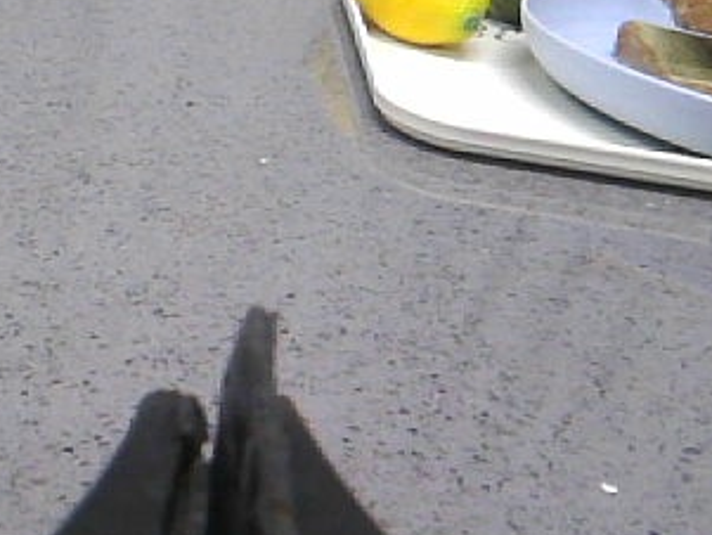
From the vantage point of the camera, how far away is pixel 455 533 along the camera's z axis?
0.247 m

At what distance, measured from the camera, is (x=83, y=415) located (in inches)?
9.94

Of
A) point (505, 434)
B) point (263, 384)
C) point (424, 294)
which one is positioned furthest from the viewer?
point (424, 294)

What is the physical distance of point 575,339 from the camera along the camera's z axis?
33.6 cm

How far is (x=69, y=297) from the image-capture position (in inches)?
11.61

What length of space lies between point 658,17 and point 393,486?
1.485 feet

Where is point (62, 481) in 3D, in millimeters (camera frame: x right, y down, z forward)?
(-59, 43, 231)

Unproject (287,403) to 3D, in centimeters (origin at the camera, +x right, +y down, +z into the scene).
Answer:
(-0.7, 1.3, 11.4)

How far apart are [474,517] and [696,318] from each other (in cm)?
14.2

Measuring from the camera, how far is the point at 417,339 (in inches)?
12.42

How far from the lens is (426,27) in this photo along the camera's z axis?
56.4 cm

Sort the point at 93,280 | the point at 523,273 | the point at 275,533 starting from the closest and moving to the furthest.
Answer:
the point at 275,533
the point at 93,280
the point at 523,273

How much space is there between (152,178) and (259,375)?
26.0cm

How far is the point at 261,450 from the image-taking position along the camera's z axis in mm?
101

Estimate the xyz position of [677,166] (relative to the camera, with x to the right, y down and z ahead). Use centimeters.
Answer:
(12.1, -3.9, 45.8)

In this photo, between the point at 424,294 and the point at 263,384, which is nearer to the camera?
the point at 263,384

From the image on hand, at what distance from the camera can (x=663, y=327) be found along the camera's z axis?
356 mm

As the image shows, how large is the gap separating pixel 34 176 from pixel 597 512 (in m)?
0.194

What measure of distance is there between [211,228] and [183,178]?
0.114ft

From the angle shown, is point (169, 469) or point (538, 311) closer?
point (169, 469)

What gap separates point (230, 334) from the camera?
0.971 feet

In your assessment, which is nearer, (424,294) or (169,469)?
(169,469)

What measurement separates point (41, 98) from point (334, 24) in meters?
0.211
